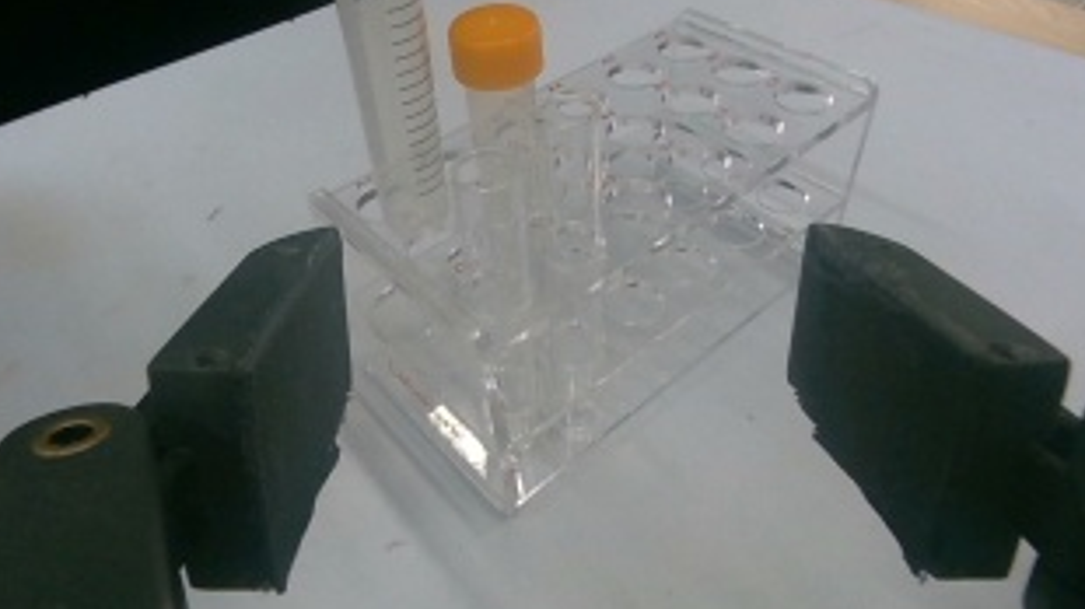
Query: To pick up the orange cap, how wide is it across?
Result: Around 0.019 m.
